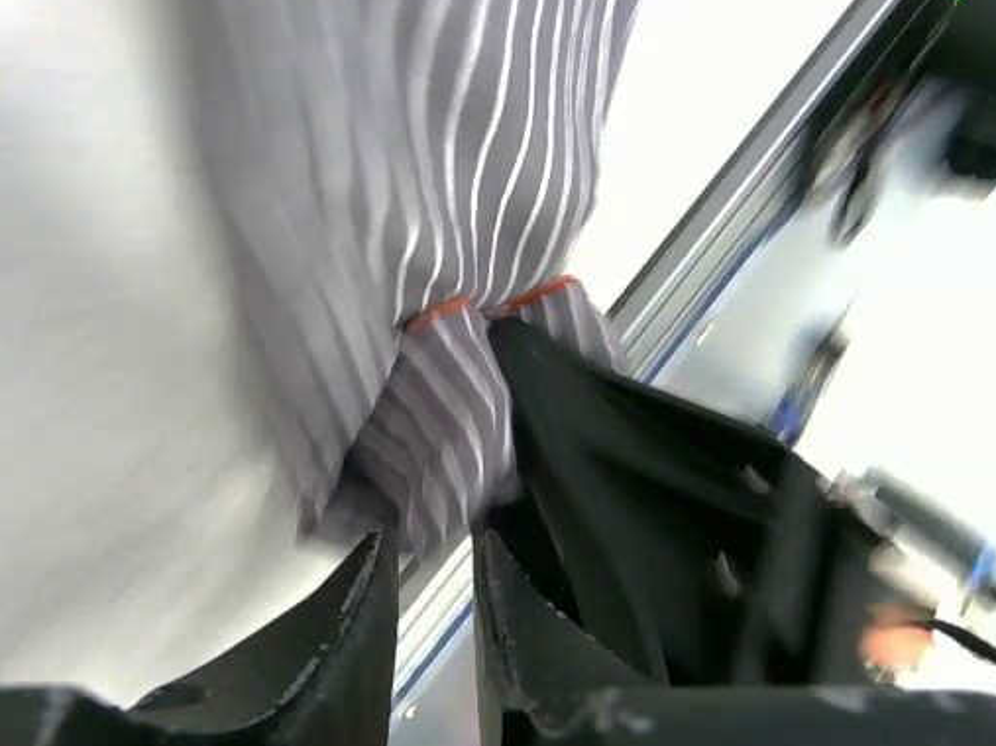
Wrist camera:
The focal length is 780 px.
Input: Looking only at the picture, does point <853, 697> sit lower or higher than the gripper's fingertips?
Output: lower
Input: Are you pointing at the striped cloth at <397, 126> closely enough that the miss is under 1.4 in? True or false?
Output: false
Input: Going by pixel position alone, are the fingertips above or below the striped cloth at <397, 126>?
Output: below
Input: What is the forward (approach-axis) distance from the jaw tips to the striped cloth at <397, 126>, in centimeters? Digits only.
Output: 5.3
